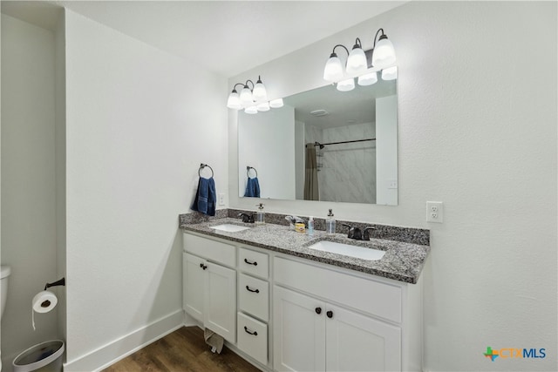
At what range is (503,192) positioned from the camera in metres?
1.17

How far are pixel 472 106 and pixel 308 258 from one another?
116 centimetres

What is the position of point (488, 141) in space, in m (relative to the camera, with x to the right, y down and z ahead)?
(1.05, -0.22, 1.21)

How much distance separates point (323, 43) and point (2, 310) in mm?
2643

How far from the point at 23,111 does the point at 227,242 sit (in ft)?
5.06

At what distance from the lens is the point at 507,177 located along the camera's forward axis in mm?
1162

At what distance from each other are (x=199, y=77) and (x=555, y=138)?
93.4 inches

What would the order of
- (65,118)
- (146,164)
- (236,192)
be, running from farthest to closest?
(236,192), (146,164), (65,118)

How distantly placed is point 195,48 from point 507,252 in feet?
7.80

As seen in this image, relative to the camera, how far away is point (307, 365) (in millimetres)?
1264

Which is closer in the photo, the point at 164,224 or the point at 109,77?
the point at 109,77

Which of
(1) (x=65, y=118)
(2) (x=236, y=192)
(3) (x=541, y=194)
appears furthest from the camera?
(2) (x=236, y=192)

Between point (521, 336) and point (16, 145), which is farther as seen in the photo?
point (16, 145)

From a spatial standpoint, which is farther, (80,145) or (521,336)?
(80,145)

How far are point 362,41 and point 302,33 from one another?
1.39 ft

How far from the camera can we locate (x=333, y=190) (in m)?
1.75

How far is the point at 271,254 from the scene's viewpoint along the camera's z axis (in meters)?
1.40

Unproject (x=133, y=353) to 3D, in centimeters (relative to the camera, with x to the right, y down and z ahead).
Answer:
(-105, 121, 174)

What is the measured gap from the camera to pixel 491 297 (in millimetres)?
1202

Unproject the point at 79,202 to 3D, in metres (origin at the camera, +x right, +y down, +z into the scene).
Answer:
(-1.25, 0.10, 1.51)

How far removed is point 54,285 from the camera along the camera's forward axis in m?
1.46

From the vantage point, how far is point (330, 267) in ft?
3.85

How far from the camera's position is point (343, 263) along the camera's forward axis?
3.62 ft
